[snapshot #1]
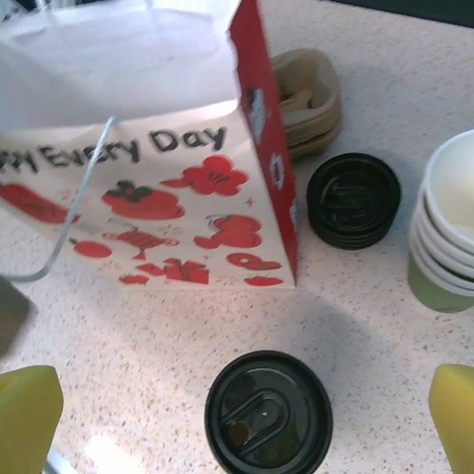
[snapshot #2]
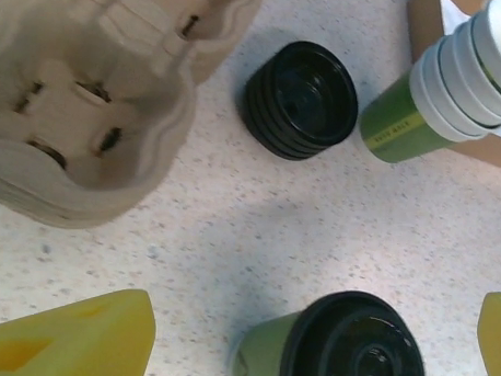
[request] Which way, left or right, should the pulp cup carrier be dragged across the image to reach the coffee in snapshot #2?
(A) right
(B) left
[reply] A
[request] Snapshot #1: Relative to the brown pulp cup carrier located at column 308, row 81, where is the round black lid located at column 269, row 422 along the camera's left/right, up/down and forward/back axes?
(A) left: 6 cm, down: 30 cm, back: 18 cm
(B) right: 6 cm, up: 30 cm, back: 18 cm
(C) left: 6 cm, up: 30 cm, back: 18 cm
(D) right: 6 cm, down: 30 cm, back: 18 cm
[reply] A
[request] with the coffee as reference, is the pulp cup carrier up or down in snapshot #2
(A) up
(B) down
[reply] A
